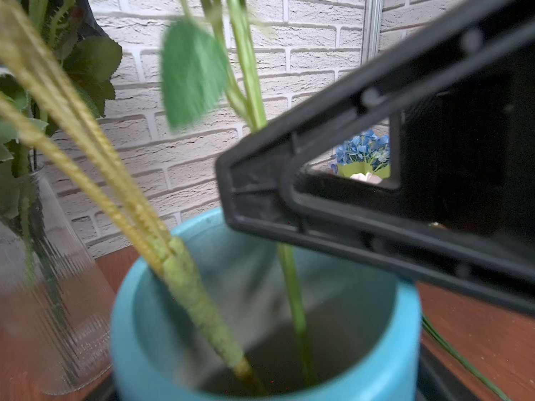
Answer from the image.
Q: If you want to line up with the vase at (48, 291), is it a left or a right move?
A: left
Q: Along the approach direction, how far must the gripper still advance to reach the vase at (48, 291)?
A: about 9.2 centimetres
